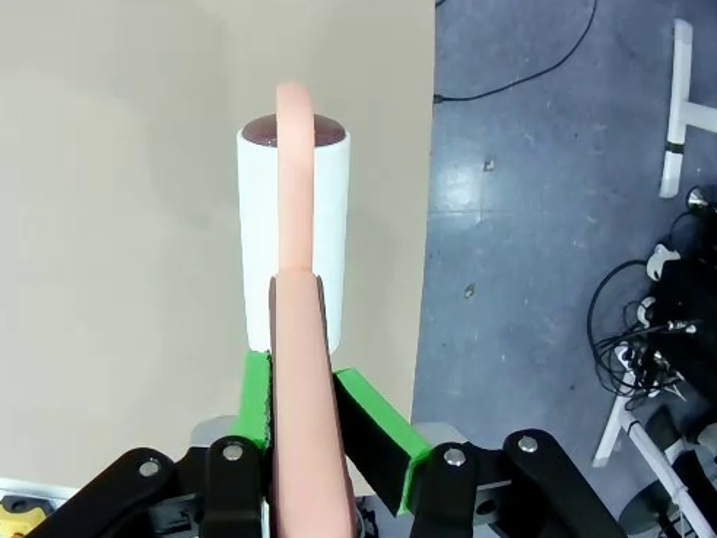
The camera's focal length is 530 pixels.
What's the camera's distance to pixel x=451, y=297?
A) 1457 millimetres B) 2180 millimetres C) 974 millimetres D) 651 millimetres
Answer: A
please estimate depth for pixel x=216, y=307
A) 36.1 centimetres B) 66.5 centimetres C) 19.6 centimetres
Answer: A
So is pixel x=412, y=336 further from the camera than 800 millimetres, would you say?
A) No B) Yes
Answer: A
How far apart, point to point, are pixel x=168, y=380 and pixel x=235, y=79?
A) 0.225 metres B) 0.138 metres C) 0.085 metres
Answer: A
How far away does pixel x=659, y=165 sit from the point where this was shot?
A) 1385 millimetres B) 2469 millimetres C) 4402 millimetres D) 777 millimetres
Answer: A
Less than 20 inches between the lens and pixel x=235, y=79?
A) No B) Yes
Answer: B
